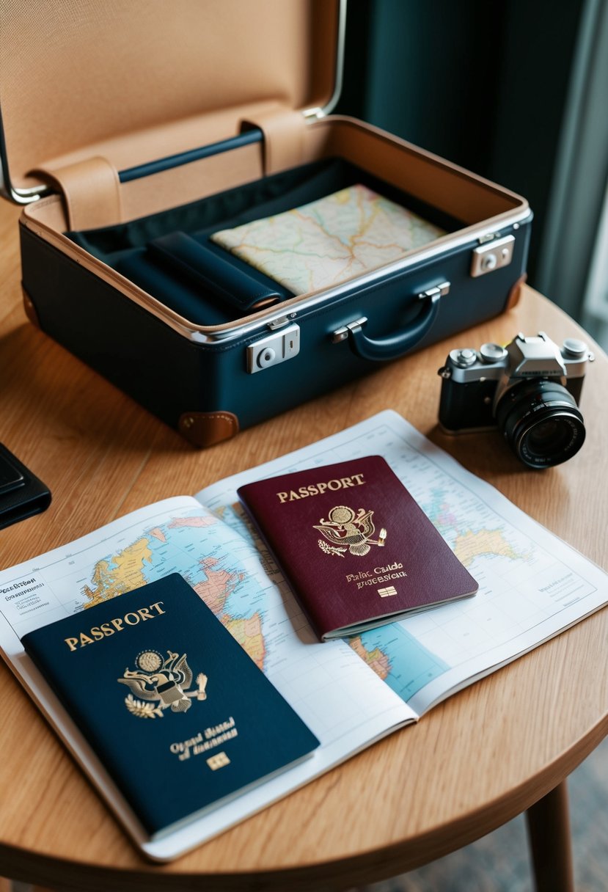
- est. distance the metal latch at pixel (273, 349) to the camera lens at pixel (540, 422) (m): 0.23
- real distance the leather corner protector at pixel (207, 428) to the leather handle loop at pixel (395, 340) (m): 0.19
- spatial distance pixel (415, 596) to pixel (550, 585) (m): 0.11
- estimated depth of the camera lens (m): 1.22
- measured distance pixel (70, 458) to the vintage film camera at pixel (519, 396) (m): 0.39
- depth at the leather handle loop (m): 1.31
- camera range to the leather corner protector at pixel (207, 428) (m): 1.25
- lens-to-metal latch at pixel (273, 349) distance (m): 1.24
